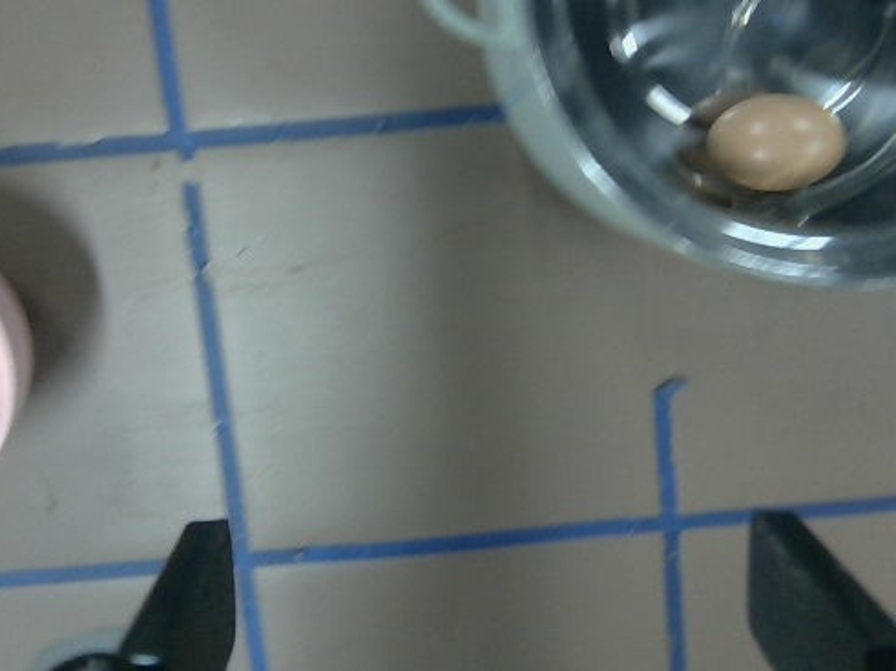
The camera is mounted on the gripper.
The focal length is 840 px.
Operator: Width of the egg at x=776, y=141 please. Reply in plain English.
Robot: To grasp the egg at x=776, y=141, the gripper must open about 5.6 centimeters.
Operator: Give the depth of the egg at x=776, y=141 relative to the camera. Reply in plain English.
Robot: The estimated depth of the egg at x=776, y=141 from the camera is 35.2 centimeters.
